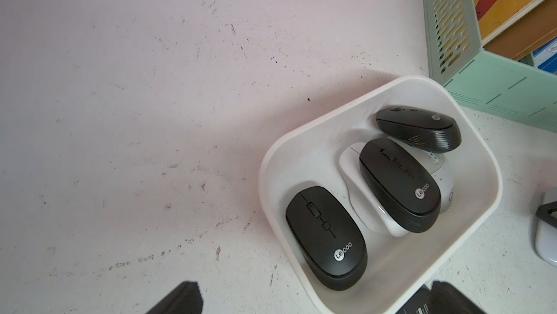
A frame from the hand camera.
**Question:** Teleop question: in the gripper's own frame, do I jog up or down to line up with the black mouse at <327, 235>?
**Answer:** It's down.

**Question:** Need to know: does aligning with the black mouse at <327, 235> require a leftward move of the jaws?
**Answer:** no

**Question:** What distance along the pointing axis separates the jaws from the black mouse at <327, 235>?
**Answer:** Around 4.5 inches forward.

